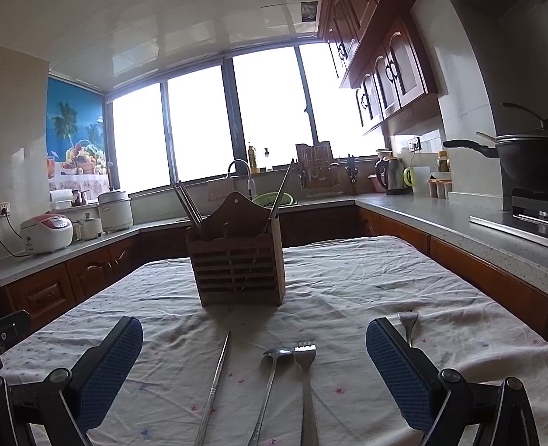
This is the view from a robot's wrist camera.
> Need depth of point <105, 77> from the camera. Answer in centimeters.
Estimated at 199.4 centimeters.
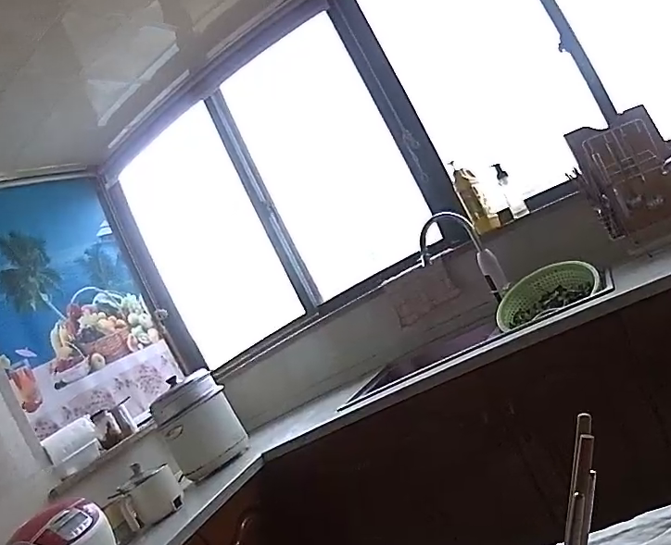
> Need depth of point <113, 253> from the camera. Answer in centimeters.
Estimated at 252.8 centimeters.
